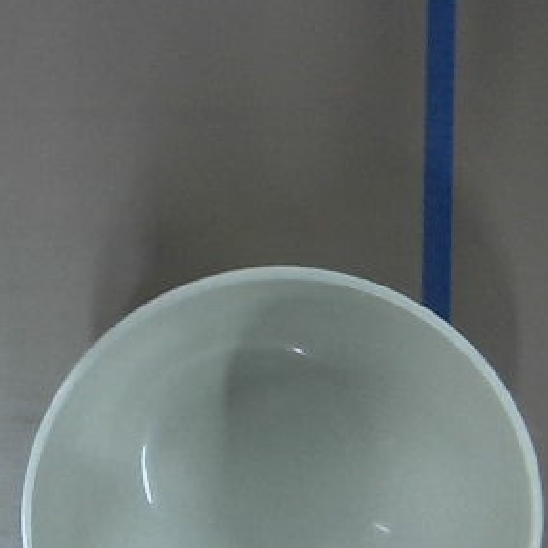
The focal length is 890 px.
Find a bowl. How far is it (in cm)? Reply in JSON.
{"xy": [283, 510], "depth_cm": 33.1}
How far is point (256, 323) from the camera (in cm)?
31.6
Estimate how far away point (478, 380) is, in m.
0.256
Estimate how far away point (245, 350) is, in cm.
31.9
